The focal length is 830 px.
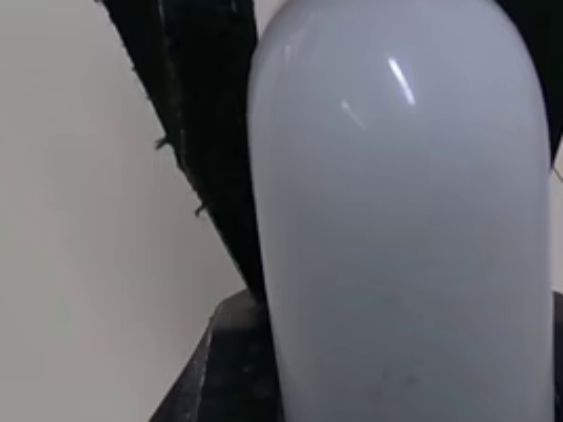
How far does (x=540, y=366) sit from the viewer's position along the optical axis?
6.4 cm

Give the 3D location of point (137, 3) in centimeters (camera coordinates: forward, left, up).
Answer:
(7.6, 1.3, 1.9)

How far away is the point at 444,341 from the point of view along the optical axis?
5.9 centimetres

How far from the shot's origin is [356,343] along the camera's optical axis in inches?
2.37

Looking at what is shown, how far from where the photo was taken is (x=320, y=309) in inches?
2.41

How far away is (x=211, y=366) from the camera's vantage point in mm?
73

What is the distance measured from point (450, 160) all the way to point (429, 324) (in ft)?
0.039

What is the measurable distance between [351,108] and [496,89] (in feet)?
0.036

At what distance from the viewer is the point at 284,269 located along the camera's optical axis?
0.063m

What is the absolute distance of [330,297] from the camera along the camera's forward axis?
0.061 m

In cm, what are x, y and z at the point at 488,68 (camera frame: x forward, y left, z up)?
(6.0, -1.6, 1.1)

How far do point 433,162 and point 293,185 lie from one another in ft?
0.035

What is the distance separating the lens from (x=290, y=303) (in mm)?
63

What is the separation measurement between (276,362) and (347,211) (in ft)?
0.066

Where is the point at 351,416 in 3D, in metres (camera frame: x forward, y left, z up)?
(0.061, -0.005, -0.016)

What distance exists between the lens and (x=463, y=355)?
59 mm
